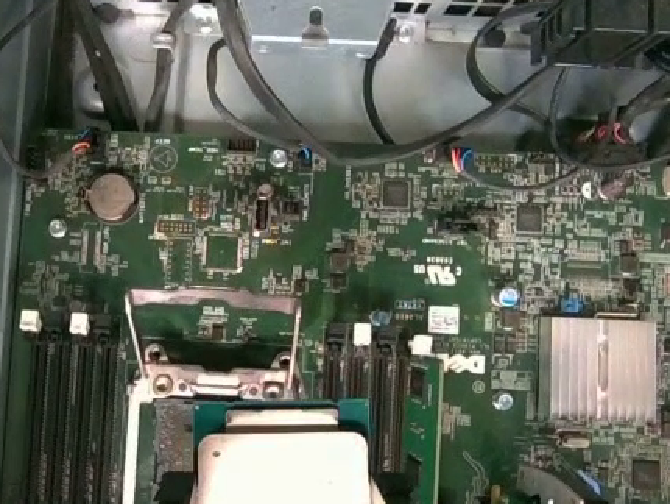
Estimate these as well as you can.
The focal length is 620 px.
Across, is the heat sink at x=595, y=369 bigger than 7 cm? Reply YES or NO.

NO

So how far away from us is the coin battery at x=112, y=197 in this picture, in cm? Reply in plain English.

Along the camera's viewing axis, the coin battery at x=112, y=197 is 26.4 cm out.

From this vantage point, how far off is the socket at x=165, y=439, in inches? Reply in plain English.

The socket at x=165, y=439 appears at a camera distance of 10.2 in.

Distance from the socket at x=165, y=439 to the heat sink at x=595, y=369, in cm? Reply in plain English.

The straight-line distance between the heat sink at x=595, y=369 and the socket at x=165, y=439 is 17.9 cm.

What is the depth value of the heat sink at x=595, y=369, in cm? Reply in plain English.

The heat sink at x=595, y=369 has a depth from the camera of 25.1 cm.

